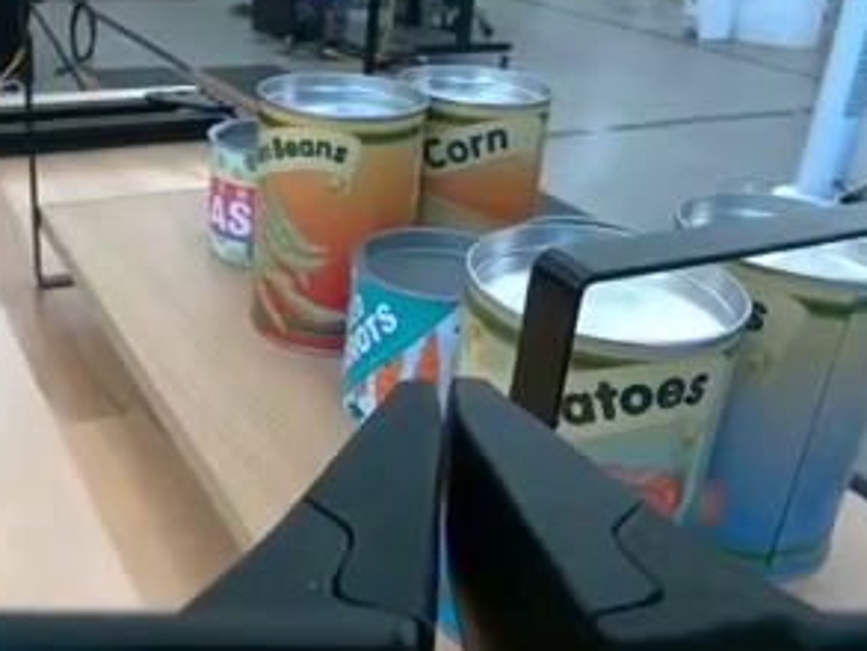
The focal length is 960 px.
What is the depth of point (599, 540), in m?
0.067
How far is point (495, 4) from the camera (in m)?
5.505
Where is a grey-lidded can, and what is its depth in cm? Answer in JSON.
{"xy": [235, 134], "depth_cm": 47.7}
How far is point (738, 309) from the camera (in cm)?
22.3
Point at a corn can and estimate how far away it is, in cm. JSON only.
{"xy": [486, 125], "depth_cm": 37.7}
